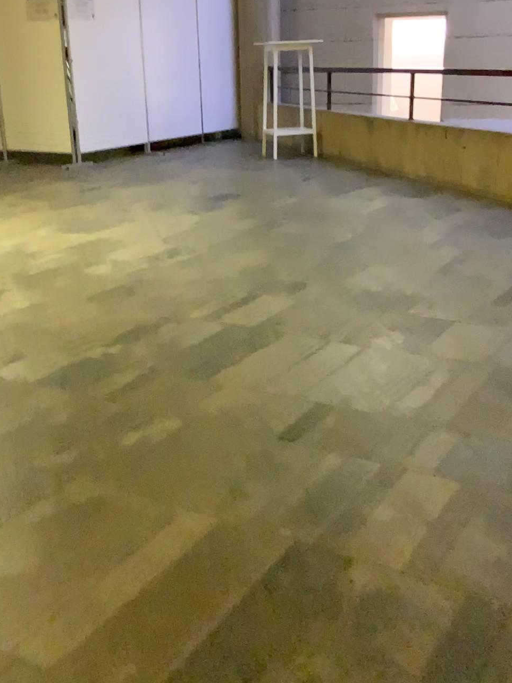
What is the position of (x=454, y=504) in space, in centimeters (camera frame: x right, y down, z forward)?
(49, 40, 210)

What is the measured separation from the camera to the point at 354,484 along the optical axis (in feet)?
7.25

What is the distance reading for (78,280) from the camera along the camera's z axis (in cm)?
413

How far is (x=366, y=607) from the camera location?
172 cm

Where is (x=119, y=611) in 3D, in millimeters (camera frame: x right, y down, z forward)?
(-278, 548, 1720)

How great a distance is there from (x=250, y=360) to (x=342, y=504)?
1.05 m

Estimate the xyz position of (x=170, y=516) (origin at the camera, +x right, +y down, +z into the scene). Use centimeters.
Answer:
(-21, 43, 207)

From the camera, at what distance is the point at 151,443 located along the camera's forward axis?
244 cm

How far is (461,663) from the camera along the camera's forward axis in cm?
155

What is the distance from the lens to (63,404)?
2714mm

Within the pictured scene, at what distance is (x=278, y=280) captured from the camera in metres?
4.12

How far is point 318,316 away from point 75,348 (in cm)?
102

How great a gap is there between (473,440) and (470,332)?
0.99 metres

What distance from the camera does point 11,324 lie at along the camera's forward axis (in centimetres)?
350

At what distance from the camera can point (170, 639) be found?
64.3 inches
